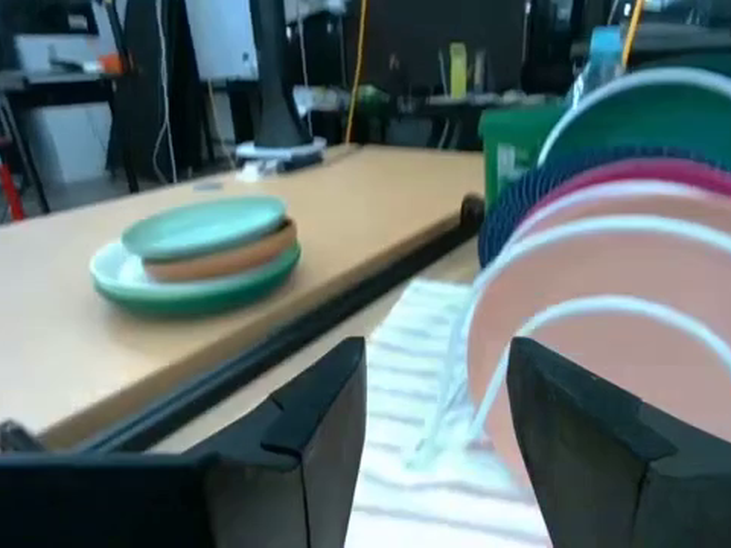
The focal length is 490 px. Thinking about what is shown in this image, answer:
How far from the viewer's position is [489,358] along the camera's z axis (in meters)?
0.279

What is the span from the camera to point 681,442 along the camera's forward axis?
0.196ft

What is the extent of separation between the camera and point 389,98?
3.185 m

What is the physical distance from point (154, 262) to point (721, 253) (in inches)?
20.97

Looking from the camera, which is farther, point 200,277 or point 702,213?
point 200,277

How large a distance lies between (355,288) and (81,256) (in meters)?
0.469

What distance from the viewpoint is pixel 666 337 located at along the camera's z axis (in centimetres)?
22.9

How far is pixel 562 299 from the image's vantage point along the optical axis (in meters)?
0.250

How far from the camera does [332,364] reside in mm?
89

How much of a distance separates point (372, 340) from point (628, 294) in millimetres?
291

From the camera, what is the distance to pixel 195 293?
0.538 metres

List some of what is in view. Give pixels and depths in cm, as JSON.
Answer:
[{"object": "pink plate", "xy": [663, 352], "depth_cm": 23.2}]

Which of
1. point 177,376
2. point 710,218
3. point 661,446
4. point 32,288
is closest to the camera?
point 661,446

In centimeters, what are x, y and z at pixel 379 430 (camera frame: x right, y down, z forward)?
(1.1, 11.8, 37.0)

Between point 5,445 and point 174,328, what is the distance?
0.684 ft

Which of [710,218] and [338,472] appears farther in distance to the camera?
[710,218]

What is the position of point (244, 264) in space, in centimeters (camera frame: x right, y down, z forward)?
(-13.3, -1.1, 55.3)

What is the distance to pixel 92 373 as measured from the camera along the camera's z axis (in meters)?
0.479
